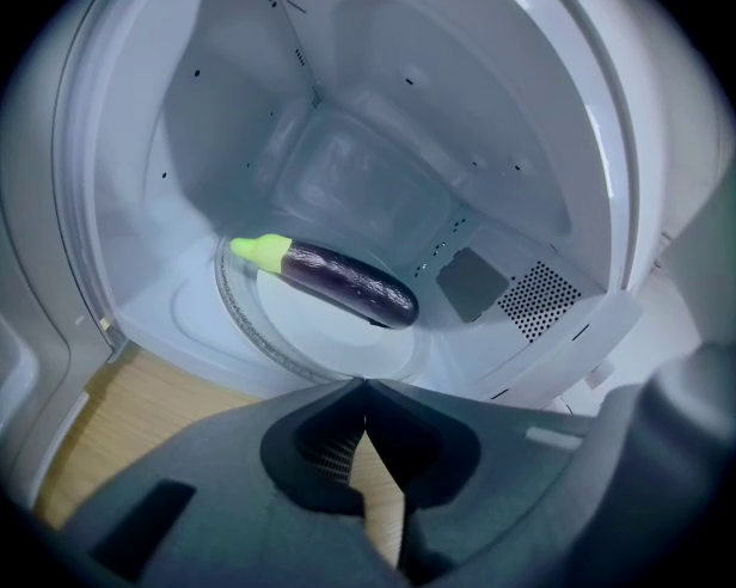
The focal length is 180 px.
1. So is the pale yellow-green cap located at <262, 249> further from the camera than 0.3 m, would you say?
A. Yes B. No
B
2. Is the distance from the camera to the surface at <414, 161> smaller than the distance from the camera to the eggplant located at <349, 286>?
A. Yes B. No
B
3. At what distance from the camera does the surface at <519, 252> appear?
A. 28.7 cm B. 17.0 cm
B
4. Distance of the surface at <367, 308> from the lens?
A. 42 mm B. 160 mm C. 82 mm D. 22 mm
B
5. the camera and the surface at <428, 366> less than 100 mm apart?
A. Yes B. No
B
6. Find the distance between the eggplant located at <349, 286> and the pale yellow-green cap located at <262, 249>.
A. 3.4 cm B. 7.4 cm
B
